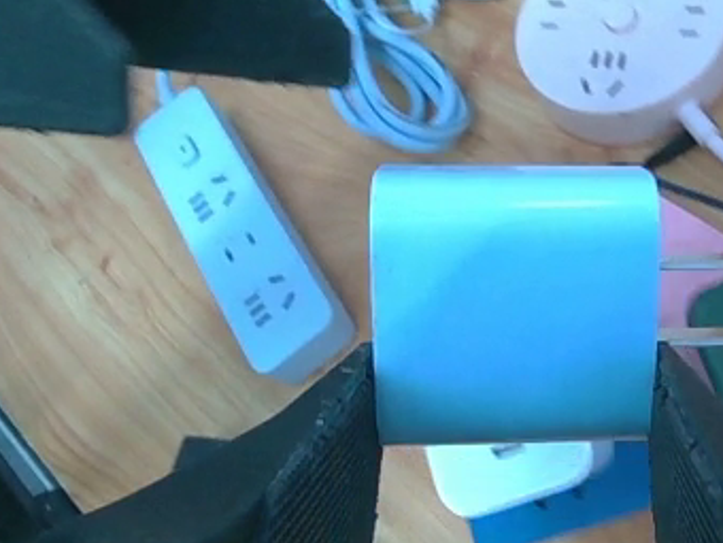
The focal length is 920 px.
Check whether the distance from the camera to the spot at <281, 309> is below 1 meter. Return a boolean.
True
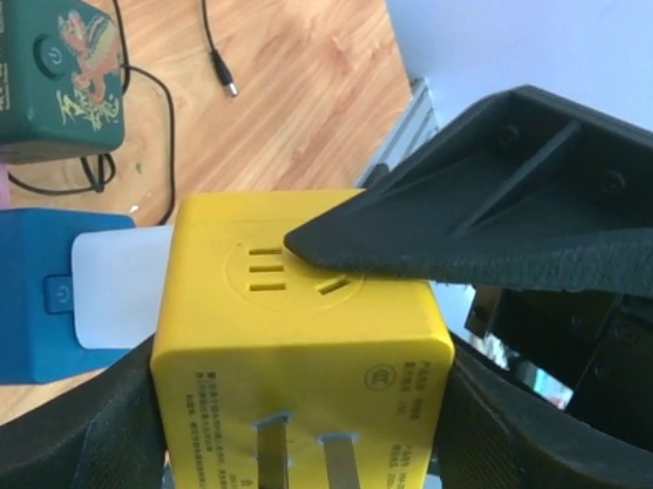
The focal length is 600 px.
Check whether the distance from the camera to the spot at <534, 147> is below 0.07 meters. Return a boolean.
False
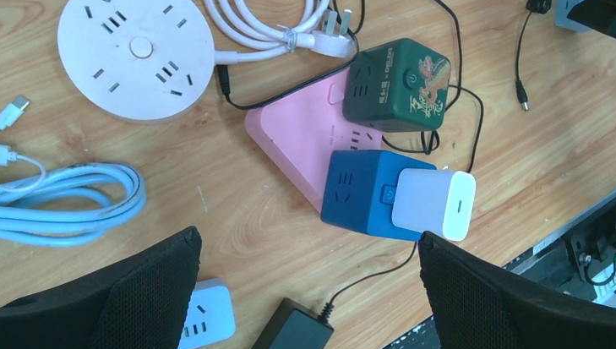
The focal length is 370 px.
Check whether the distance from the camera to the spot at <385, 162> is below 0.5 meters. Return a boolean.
True
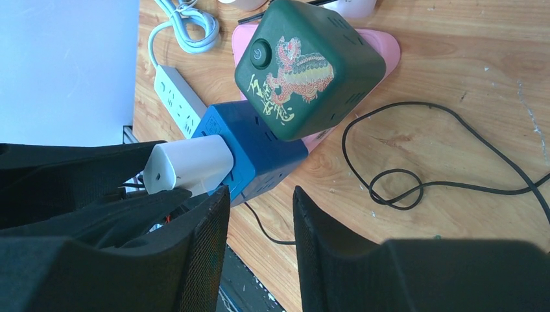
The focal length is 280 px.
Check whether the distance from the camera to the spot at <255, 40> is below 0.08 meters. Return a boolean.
False
